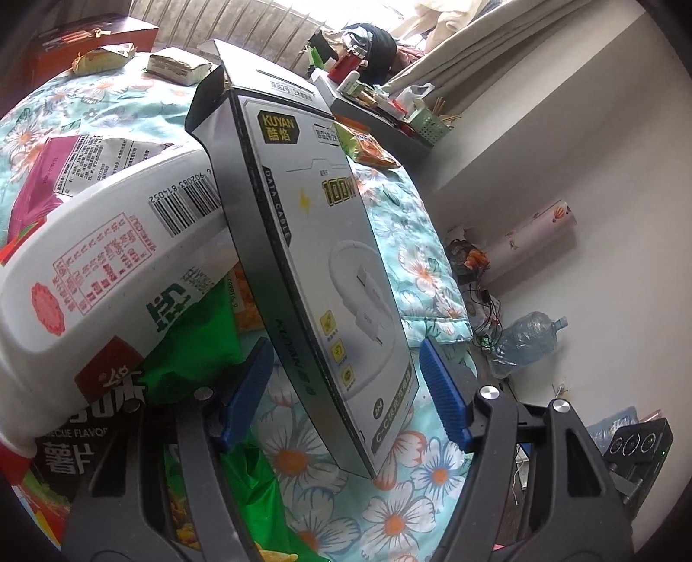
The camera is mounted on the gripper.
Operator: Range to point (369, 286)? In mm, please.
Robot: 125
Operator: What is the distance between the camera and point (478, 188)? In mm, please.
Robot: 1289
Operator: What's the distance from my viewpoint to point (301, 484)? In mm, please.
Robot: 113
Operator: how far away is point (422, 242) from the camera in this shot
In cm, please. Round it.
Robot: 31
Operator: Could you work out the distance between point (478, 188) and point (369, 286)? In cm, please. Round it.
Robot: 145
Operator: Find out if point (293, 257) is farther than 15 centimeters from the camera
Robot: No.
